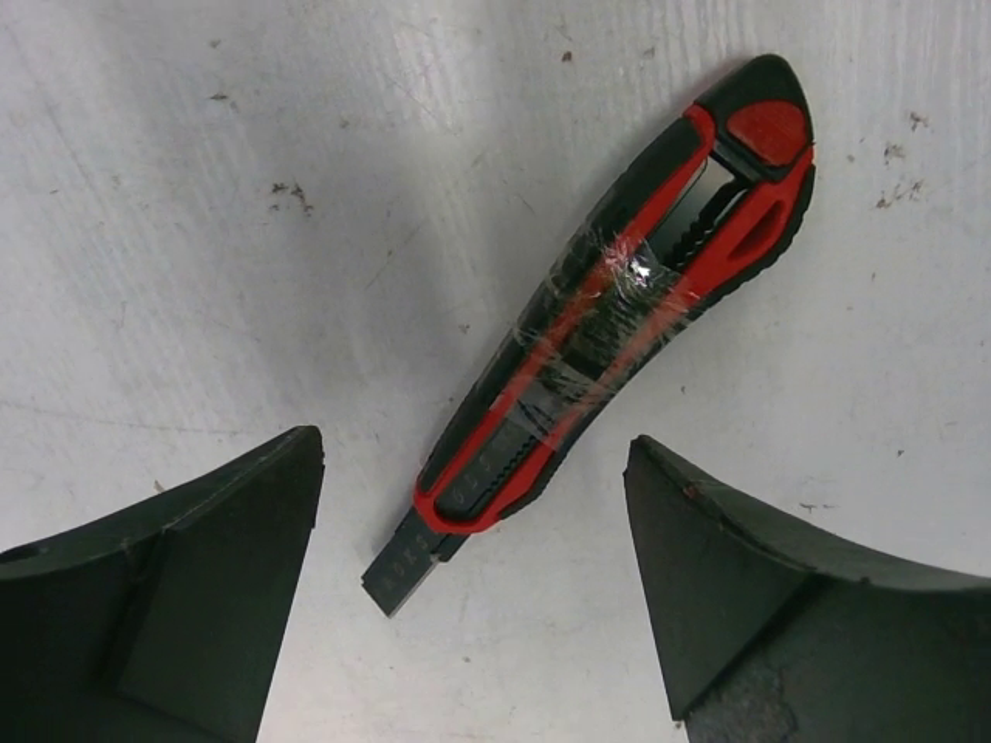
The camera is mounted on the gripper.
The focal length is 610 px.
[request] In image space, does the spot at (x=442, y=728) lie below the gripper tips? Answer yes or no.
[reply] yes
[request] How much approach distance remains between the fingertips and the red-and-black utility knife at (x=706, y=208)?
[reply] 35 millimetres
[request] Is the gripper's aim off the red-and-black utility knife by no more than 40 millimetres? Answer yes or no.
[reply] no
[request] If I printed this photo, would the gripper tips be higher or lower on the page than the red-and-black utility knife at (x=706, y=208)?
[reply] lower
